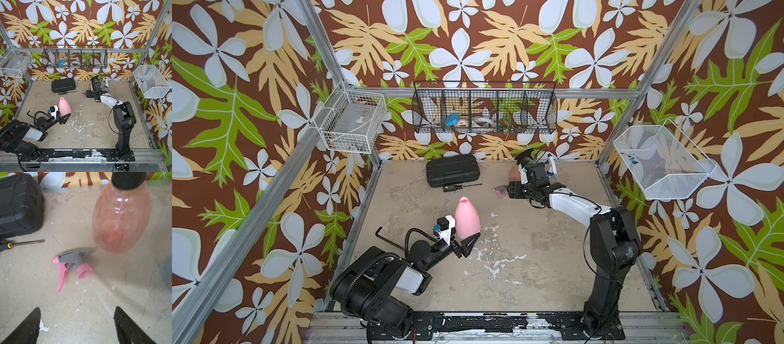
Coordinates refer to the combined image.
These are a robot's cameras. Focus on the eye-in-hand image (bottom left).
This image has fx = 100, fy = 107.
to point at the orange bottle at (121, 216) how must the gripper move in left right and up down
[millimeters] right: 54 mm, up: 77 mm
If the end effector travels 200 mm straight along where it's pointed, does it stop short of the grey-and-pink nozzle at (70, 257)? no
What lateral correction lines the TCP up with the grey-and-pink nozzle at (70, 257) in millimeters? left: 15 mm
